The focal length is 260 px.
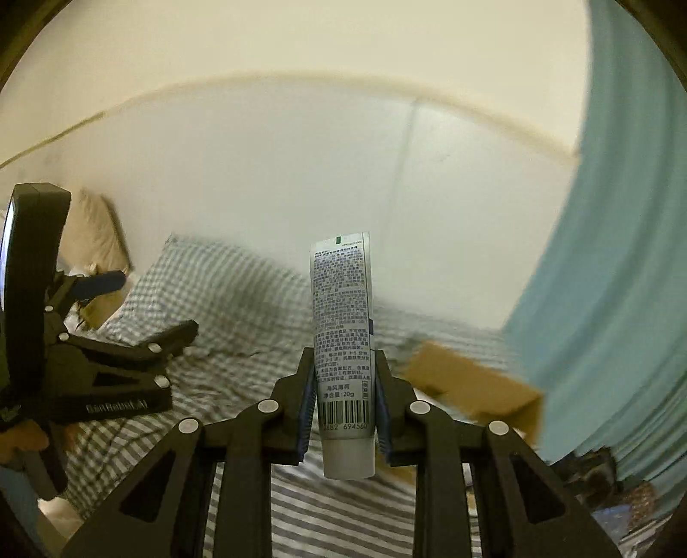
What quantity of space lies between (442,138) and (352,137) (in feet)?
0.507

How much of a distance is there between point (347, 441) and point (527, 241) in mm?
481

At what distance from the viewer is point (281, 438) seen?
72mm

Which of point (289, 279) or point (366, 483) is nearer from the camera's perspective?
point (366, 483)

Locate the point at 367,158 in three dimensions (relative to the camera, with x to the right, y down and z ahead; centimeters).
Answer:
(4.2, -22.2, 42.4)

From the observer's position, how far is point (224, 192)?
1.763 ft

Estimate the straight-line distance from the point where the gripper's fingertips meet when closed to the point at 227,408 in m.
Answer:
0.279

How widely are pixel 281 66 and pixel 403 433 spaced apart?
564mm

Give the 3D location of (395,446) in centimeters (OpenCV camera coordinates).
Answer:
(1.6, 5.1, 7.1)

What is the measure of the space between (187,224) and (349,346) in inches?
27.19

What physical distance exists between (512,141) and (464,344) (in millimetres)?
391

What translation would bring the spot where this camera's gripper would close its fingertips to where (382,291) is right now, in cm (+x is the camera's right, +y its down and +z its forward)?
(8.0, -2.4, 41.6)

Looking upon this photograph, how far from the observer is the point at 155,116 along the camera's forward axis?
0.470 meters

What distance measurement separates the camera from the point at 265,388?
39.8 centimetres

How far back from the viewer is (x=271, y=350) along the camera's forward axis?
1.531ft

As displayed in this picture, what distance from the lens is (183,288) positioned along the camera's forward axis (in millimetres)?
500

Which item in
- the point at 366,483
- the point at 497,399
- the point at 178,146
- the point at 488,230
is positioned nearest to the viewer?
the point at 366,483

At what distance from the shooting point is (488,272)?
1.497ft

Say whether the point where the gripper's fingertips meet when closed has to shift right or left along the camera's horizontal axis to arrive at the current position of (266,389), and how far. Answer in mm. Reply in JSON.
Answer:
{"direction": "left", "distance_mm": 126}

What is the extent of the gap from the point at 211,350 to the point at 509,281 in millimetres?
588

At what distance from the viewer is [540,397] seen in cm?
29.1

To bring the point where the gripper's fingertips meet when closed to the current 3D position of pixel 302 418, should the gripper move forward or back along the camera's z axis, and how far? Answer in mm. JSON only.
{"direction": "back", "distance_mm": 47}

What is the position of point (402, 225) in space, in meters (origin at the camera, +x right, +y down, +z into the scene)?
(0.109, -0.109, 0.467)

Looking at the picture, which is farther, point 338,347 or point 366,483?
point 366,483

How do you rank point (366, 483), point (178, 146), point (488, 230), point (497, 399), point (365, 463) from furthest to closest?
point (178, 146) → point (488, 230) → point (497, 399) → point (366, 483) → point (365, 463)

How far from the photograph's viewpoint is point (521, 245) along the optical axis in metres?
0.409
